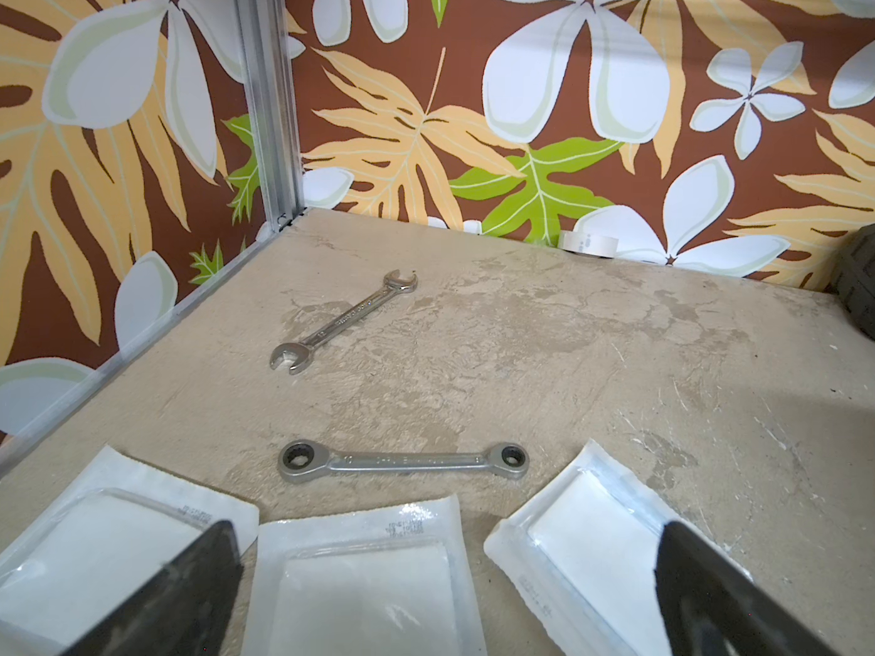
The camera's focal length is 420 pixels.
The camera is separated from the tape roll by 45.0 centimetres.
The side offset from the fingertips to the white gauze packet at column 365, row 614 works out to 3.5 centimetres left.
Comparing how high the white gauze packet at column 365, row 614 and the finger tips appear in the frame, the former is lower.
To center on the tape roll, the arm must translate right.
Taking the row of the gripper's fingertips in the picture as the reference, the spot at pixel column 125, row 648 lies below it.
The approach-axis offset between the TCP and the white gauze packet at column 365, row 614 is 4.1 centimetres.
